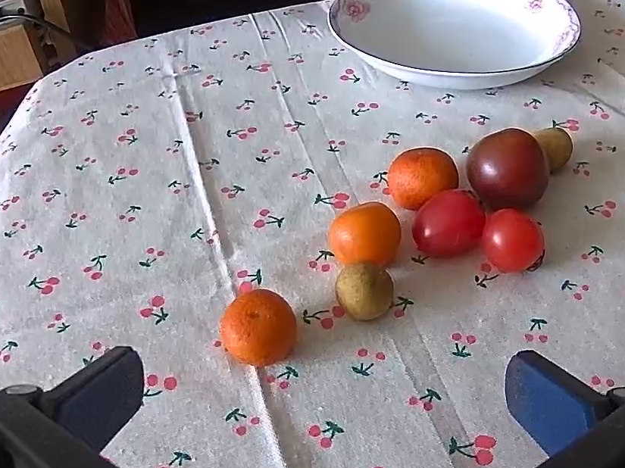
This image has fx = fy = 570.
Q1. To push the red tomato at <446, 228> aside, should the gripper travel along the right or left part of the frame?
A1. Right

Q2. If you were aiming the camera, would you swing it left or right to put the white flowered plate at <451, 26> dead centre?
A2. Right

